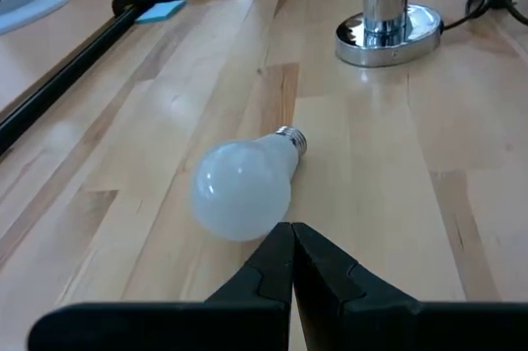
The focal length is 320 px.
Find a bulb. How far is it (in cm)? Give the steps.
Position in the image: (241, 188)
Endpoints: (227, 239), (256, 140)
Size in pixels = √((256 - 227)² + (239 - 140)²) = 103 px
True size ≈ 5.5 cm
Depth = focal length × true size / size in pixels = 320 × 5.5 / 103 = 17.1 cm
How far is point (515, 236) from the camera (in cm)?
15.9
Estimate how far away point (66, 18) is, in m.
0.76
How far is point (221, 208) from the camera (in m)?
0.16
